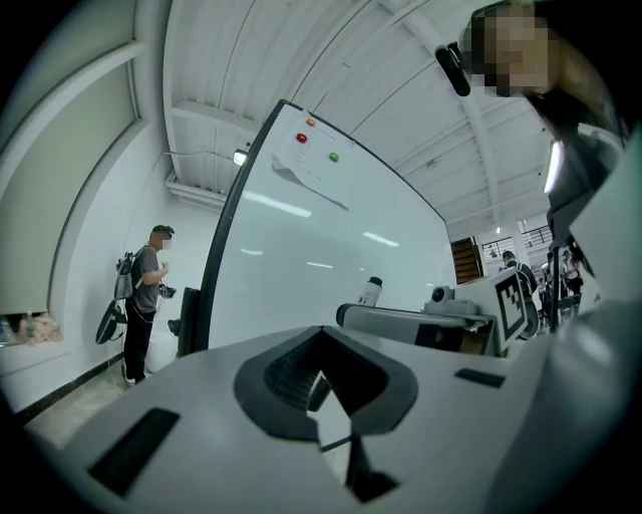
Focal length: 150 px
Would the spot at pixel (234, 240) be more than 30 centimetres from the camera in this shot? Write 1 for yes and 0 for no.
0

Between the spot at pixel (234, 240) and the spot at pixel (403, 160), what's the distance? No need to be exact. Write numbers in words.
Two hundred nineteen centimetres.

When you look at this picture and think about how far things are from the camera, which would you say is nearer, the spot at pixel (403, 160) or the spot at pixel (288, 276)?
The spot at pixel (288, 276).

